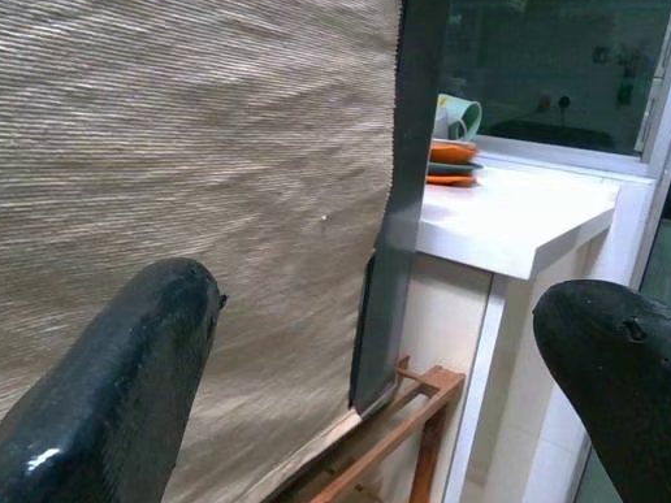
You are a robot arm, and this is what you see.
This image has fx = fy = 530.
Prompt: How far does the mug at column 464, row 113 lie from the point of view of this shot?
Response: 891 mm

Prompt: How far does the camera sit from the spot at column 442, row 497?
Response: 619 mm

Prompt: how far away is the spot at column 402, row 490 from the camera in this shot
Response: 604 mm

